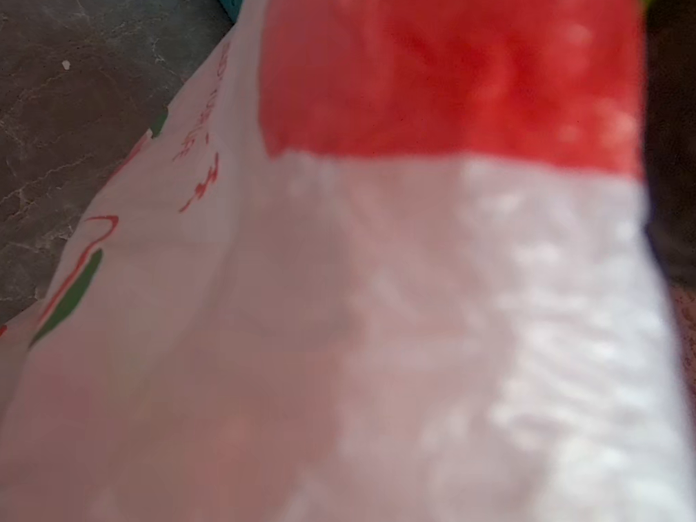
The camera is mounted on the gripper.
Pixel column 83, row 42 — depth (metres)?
0.308

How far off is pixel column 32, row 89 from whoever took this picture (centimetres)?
26.5

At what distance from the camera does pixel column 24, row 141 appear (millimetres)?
249

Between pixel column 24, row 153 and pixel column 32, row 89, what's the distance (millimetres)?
47

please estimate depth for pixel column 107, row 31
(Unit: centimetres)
32.7

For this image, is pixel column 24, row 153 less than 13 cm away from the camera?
no

